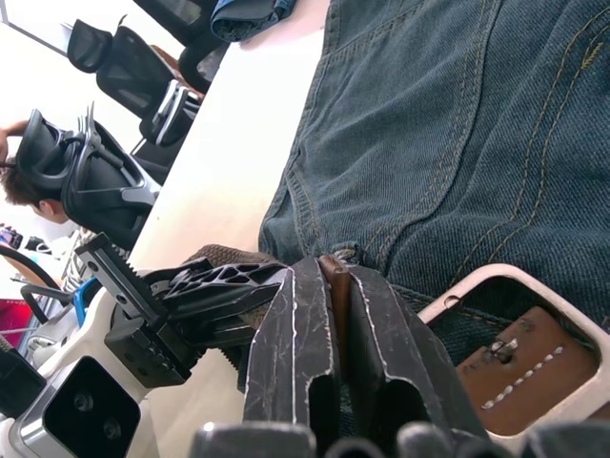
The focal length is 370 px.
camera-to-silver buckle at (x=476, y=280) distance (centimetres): 12.9
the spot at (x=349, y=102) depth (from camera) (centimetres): 25.5
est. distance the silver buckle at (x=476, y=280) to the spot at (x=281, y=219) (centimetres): 15.1
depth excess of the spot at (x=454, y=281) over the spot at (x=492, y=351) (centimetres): 2.8
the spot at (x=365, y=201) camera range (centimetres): 20.3
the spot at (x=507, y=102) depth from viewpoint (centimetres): 15.7
